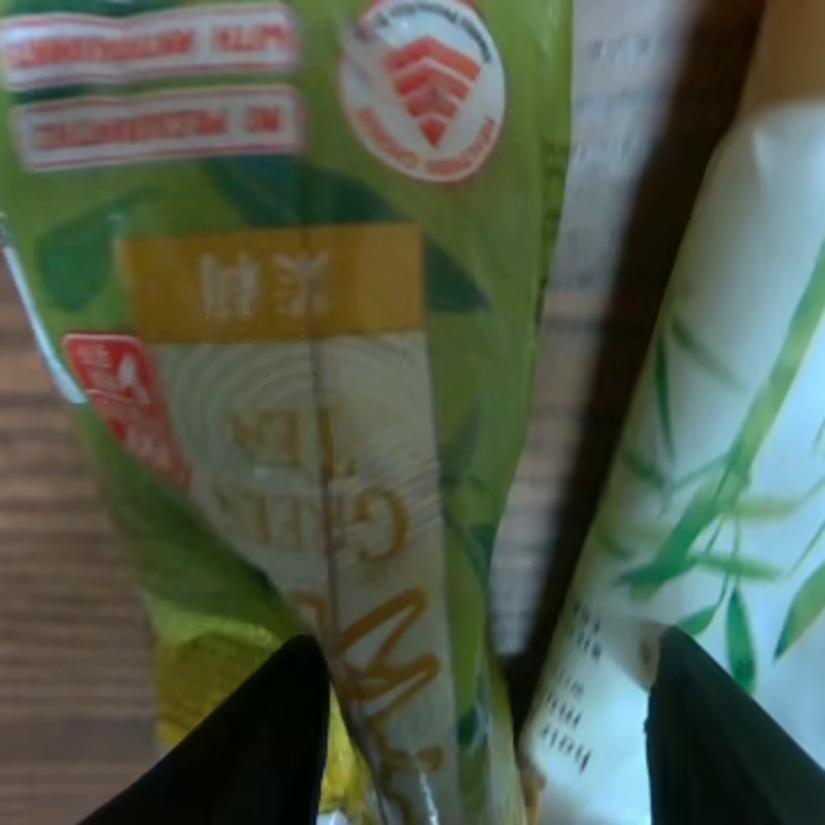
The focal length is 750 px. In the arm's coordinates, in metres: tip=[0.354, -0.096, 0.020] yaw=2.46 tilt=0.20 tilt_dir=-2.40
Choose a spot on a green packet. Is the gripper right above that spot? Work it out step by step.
Green packet: at (303, 399)
Going straight down, the gripper lands at: (470, 678)
Gap right in the picture ≈ -0.017 m
Gap up in the picture ≈ 0.039 m
Picture right, in the arm's axes = (cos(yaw), sin(yaw)) = (cos(2.46), sin(2.46)) = (-0.777, 0.630)
Picture up, in the arm's axes = (-sin(yaw), cos(yaw)) = (-0.630, -0.777)
Move = gap right × picture right + gap up × picture up = -0.017 × (-0.777, 0.630) + 0.039 × (-0.630, -0.777) = (-0.011, -0.041) m
Target = tip + move = (0.354, -0.096) + (-0.011, -0.041) = (0.343, -0.137) m
Length of the move = √((-0.011)² + (-0.041)²) = 0.042 m
Lined up (within 0.02 m)? 0.042 ≥ 0.02, so no
